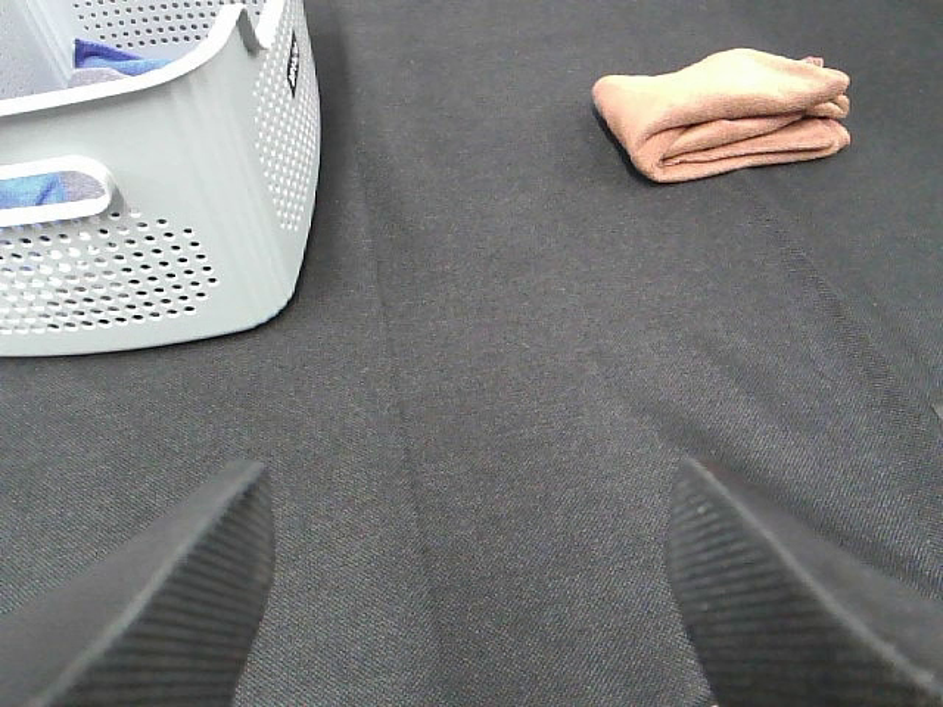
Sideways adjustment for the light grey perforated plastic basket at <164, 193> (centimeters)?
left: 14.9
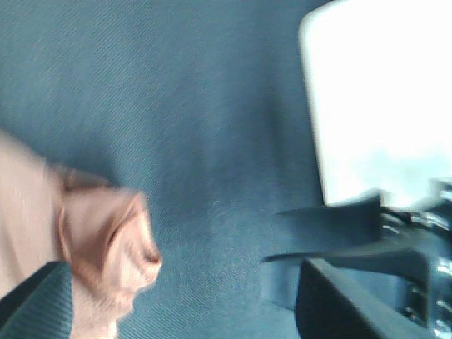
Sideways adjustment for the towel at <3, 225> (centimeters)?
left: 10.4
